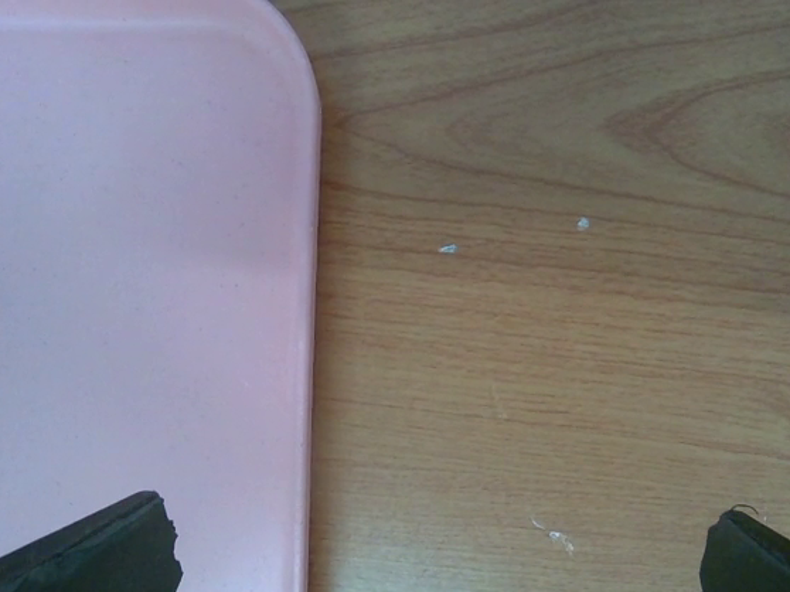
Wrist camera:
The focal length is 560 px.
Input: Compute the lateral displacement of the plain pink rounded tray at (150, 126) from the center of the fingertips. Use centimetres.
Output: left 8.1 centimetres
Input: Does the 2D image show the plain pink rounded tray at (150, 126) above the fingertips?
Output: yes
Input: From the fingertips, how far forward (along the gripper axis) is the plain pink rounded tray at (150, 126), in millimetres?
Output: 89 millimetres
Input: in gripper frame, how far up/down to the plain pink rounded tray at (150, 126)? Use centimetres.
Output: up 5.9 centimetres
